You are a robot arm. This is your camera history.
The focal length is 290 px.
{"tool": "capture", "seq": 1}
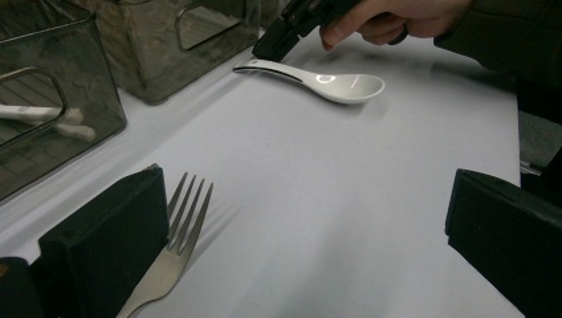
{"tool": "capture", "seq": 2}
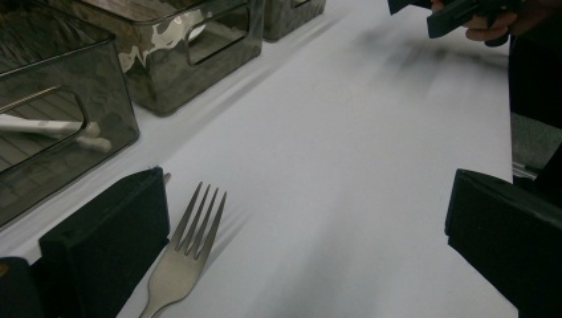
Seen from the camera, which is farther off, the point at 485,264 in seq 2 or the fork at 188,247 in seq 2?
fork at 188,247 in seq 2
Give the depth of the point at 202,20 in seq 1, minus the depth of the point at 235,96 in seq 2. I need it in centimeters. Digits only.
6.0
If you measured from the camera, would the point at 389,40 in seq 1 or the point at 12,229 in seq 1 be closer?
point at 12,229 in seq 1
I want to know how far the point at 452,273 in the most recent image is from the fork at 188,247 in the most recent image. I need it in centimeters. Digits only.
15.5
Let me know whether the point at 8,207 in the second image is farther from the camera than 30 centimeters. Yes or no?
no
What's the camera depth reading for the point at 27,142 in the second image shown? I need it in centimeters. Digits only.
19.6
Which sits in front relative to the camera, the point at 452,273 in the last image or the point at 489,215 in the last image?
point at 489,215 in the last image
